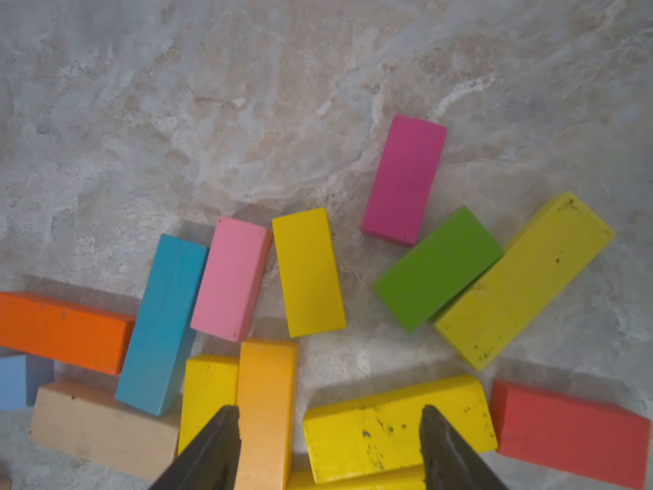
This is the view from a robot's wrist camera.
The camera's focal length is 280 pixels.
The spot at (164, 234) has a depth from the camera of 16.2 centimetres.
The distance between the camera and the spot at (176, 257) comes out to 16.0 centimetres.
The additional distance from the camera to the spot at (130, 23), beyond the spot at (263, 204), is 2.9 centimetres.
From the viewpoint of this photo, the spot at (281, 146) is 17.6 centimetres away.
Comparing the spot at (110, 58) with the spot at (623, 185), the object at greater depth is the spot at (110, 58).
